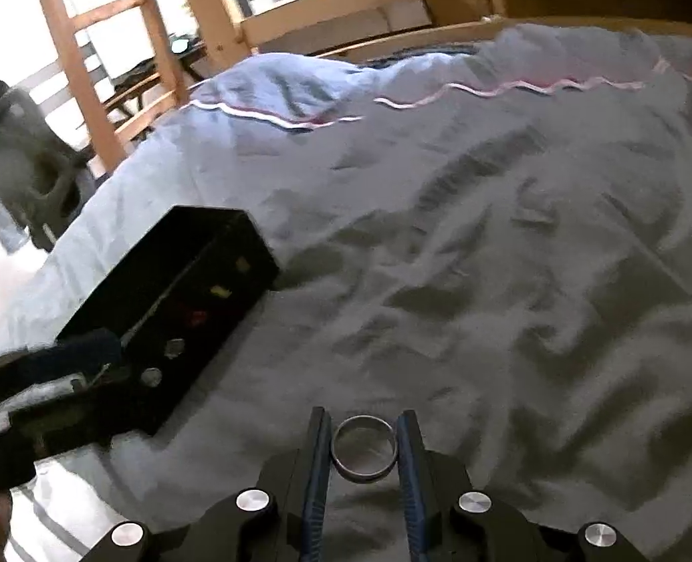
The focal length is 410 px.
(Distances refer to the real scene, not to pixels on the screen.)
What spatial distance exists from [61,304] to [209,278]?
241 mm

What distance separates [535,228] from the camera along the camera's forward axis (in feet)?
0.802

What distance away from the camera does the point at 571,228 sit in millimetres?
231

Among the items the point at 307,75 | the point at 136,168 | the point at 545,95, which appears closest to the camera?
the point at 545,95

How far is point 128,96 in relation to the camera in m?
1.652

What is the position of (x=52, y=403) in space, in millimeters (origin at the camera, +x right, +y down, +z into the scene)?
(-84, 32, 92)

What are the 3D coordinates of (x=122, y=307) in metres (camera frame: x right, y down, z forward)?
(-0.206, 0.019, 0.342)

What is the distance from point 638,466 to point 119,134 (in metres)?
0.901

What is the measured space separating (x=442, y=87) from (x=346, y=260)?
29.3 centimetres

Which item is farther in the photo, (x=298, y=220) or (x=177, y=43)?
(x=177, y=43)

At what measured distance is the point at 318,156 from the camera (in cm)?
44.7

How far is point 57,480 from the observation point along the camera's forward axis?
0.244 meters

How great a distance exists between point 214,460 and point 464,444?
0.146 meters

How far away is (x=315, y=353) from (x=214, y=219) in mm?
157

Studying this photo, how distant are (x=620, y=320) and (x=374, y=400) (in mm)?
144

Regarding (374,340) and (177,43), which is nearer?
(374,340)

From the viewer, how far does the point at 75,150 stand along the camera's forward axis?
1217 millimetres

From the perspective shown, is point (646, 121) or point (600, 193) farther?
point (646, 121)

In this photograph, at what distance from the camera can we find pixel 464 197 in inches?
11.98

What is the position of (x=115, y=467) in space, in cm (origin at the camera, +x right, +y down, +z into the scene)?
(-16.5, 12.6, 23.7)

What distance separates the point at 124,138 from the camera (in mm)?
720

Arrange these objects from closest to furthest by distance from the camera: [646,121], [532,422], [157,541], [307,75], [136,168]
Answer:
[157,541]
[532,422]
[646,121]
[136,168]
[307,75]

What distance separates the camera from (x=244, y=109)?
55.2cm
